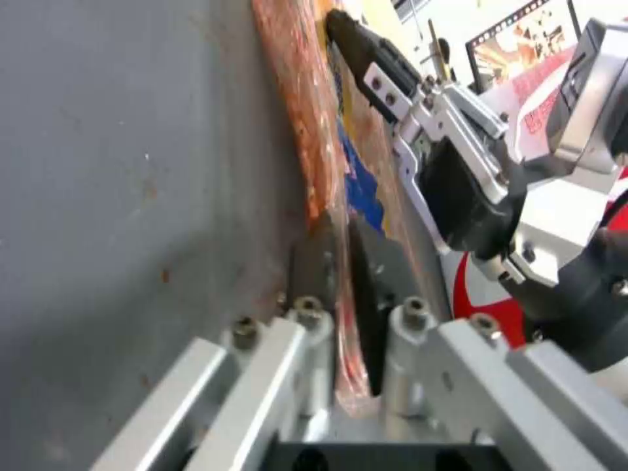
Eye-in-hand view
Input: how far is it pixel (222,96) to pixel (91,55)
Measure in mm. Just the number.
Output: 55
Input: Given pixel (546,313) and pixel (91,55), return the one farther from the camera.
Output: pixel (546,313)
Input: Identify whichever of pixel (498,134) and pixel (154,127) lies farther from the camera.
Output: pixel (498,134)
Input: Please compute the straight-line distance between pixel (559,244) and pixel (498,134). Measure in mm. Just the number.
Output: 55
